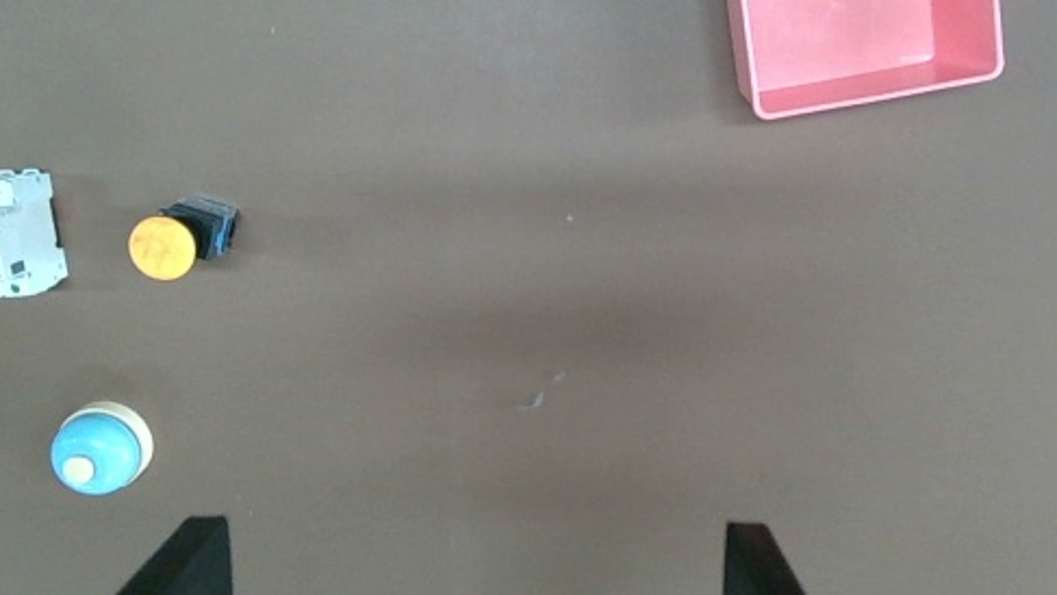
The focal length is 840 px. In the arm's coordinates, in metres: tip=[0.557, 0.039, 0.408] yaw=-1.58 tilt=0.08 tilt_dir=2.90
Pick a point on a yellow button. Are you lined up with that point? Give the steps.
Yellow button: at (163, 248)
Spot straight below the gripper: (531, 207)
Offset right in the image ~ -0.217 m
Offset up in the image ~ -0.010 m
Image right, in the arm's axes = (cos(yaw), sin(yaw)) = (cos(-1.58), sin(-1.58)) = (-0.009, -1.000)
Image up, in the arm's axes = (-sin(yaw), cos(yaw)) = (1.000, -0.009)
Move = offset right * image right + offset up * image up = -0.217 * (-0.009, -1.000) + (-0.010) * (1.000, -0.009) = (-0.008, 0.217) m
Goal = tip + move = (0.557, 0.039) + (-0.008, 0.217) = (0.549, 0.256) m
Length of the move = sqrt((-0.008)**2 + 0.217**2) = 0.217 m
Lined up (within 0.02 m)? 0.217 >= 0.02, so no
